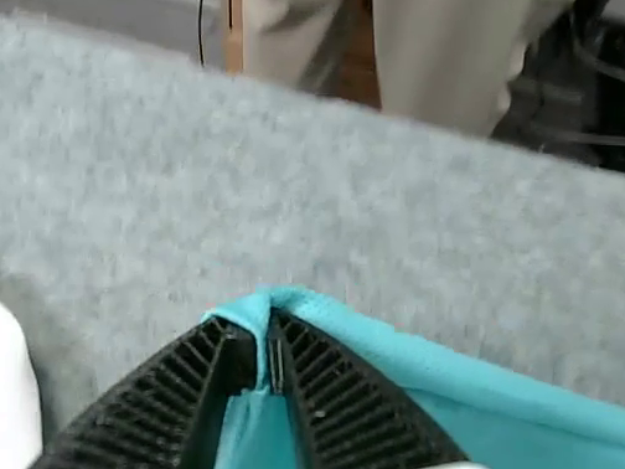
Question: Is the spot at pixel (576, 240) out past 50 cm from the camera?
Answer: No

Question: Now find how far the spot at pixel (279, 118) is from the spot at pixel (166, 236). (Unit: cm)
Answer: Somewhere around 9.4 cm.

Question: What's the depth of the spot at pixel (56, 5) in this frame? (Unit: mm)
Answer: Roughly 1274 mm from the viewpoint.

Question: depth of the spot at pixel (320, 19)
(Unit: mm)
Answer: It's roughly 454 mm from the lens.

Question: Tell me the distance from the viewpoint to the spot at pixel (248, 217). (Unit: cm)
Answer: Roughly 26.3 cm.

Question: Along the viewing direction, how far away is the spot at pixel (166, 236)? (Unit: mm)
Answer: It's about 255 mm away.

